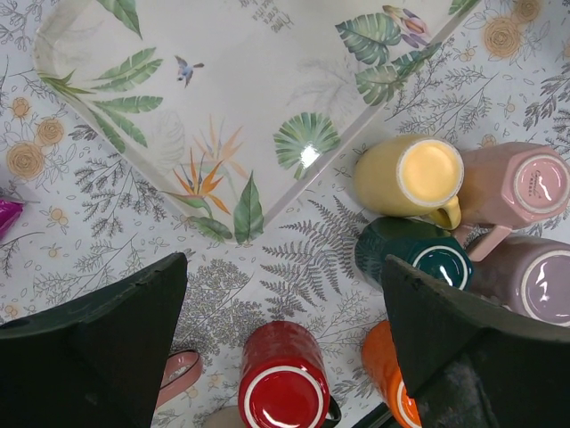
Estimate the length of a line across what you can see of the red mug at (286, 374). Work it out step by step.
Real span ≈ 7.4 cm
Opposite edges: (241, 374), (324, 374)
Span in the image = 324 − 241 = 83 px
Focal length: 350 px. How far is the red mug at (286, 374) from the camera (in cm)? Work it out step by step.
Distance from the camera = focal length × real span ÷ span in the image = 350 × 7.4 ÷ 83 = 31.2 cm
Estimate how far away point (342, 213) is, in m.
0.38
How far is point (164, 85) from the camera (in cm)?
36.3
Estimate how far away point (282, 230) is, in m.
0.38
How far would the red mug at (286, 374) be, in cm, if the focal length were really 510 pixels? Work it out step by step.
Distance from the camera = focal length × real span ÷ span in the image = 510 × 7.4 ÷ 83 = 45.5 cm
